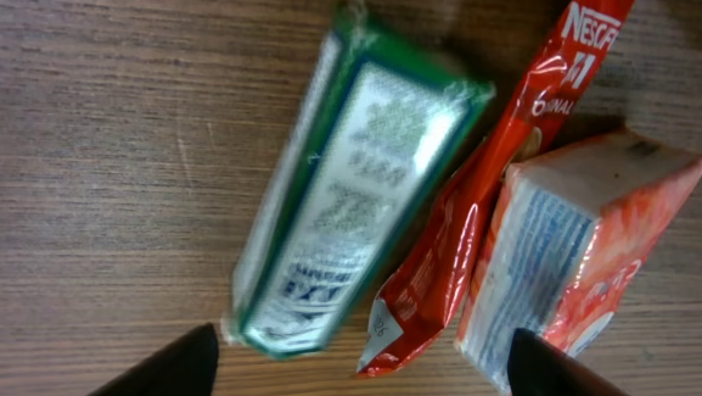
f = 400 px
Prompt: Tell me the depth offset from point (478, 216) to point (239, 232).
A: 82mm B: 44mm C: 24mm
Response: C

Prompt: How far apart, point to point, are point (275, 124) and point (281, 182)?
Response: 18mm

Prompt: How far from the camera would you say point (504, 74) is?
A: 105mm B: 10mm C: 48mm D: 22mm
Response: A

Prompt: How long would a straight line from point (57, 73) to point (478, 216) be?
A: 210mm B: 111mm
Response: B

